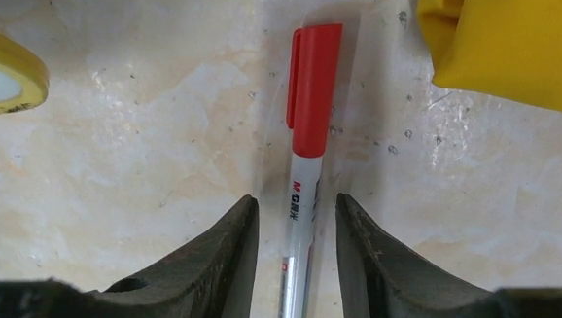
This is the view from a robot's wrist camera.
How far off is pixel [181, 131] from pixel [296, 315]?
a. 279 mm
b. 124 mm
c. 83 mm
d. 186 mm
c. 83 mm

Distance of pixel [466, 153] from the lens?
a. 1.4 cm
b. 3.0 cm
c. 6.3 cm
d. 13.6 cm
d. 13.6 cm

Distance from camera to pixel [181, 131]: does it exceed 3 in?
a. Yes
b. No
a. Yes

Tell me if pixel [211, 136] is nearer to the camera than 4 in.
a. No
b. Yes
a. No

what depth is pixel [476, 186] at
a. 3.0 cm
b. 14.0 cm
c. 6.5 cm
b. 14.0 cm

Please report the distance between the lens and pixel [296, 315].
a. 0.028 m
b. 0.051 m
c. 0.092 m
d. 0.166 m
d. 0.166 m

